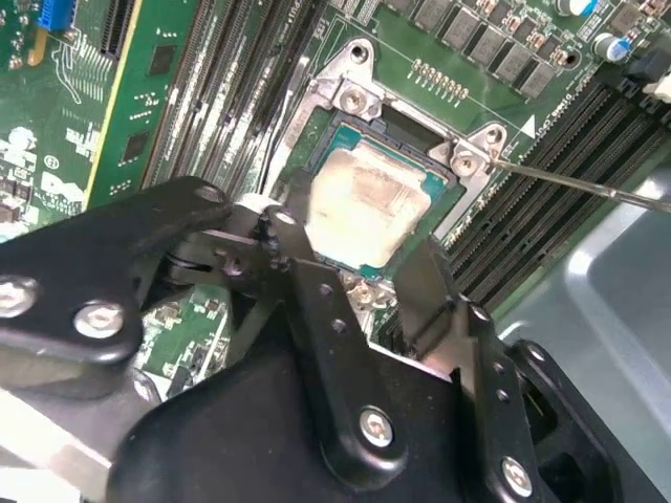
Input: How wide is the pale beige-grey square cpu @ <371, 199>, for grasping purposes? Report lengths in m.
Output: 0.042 m, roughly.
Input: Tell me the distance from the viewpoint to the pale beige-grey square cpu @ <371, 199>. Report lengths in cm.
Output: Looks like 15.4 cm.
